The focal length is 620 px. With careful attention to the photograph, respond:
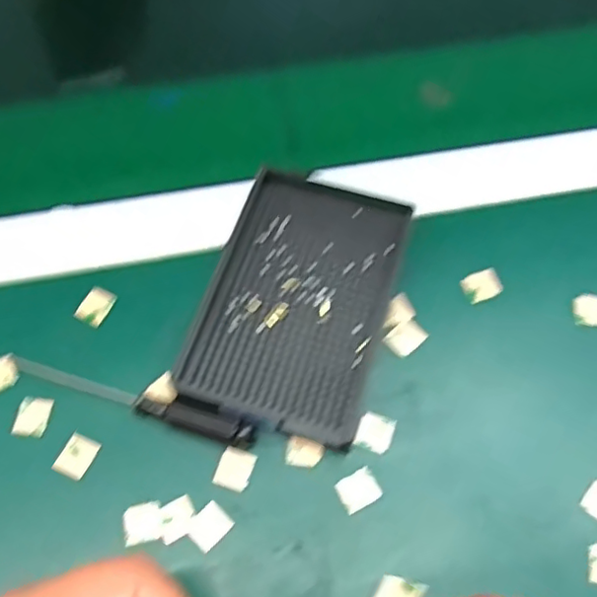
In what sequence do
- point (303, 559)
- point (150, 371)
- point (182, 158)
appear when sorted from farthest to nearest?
point (182, 158), point (150, 371), point (303, 559)

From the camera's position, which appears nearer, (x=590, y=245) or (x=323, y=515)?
(x=323, y=515)

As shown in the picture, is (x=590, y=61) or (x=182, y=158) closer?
(x=182, y=158)

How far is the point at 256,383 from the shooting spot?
0.30m

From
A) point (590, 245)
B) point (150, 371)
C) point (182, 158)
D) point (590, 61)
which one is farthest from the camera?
point (590, 61)

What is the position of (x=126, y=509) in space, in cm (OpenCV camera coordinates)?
(-7.9, 9.8, 28.5)

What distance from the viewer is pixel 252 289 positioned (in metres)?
0.32

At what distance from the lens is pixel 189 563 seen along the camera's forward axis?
0.906ft

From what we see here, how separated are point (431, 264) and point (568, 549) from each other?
15.4 centimetres

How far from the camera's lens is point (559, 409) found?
12.22 inches

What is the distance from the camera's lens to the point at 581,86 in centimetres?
45.5

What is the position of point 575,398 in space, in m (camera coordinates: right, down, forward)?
(0.140, 0.050, 0.313)

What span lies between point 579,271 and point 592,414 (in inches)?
3.19

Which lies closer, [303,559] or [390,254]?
[303,559]

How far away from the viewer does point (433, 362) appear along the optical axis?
0.32 m

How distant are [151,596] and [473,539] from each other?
151 mm

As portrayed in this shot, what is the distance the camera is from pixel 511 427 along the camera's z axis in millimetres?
306

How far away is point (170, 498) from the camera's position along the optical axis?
28.6 cm

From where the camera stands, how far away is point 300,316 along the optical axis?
12.41 inches

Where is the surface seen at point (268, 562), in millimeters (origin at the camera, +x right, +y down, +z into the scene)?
(-13, 119, 276)

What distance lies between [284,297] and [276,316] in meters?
0.01

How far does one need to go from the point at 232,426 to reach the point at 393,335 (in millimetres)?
96

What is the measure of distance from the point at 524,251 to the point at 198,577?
0.786 ft
